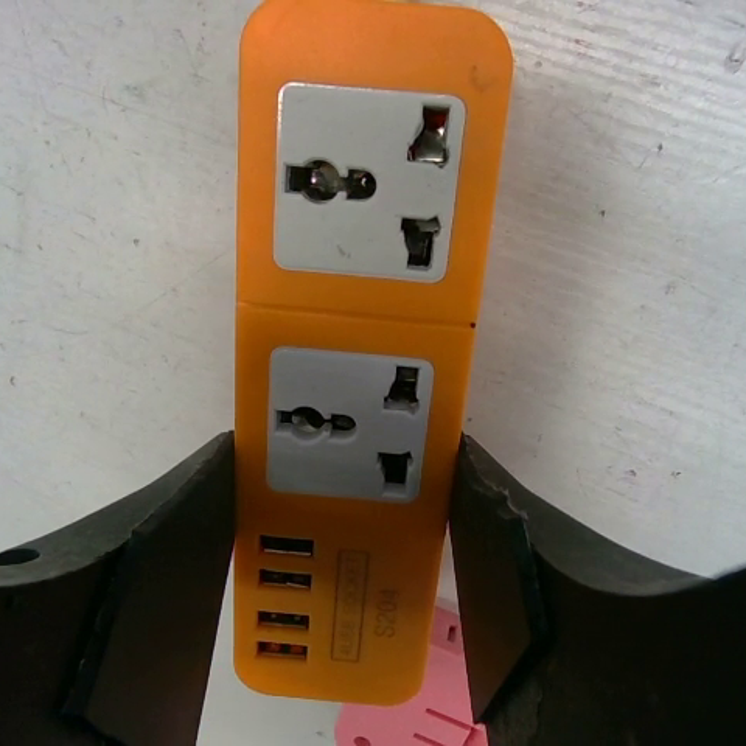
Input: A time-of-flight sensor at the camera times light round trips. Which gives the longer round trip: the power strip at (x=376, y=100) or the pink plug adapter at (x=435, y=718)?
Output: the pink plug adapter
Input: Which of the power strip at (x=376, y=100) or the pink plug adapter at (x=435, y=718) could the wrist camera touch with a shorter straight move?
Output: the power strip
